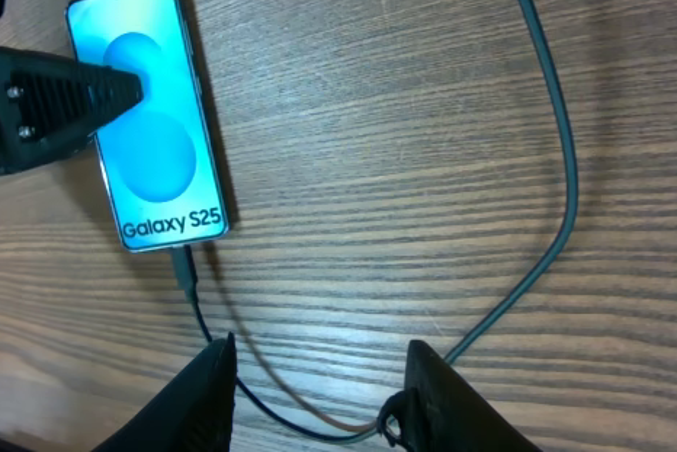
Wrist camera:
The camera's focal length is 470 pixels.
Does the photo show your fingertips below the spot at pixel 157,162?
Yes.
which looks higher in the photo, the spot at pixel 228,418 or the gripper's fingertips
In the photo, the gripper's fingertips appear higher than the spot at pixel 228,418.
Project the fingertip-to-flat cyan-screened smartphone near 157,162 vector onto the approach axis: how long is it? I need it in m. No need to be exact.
Something like 0.17 metres.
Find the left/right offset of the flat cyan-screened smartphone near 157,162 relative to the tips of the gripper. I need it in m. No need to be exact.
That's 0.09 metres left.
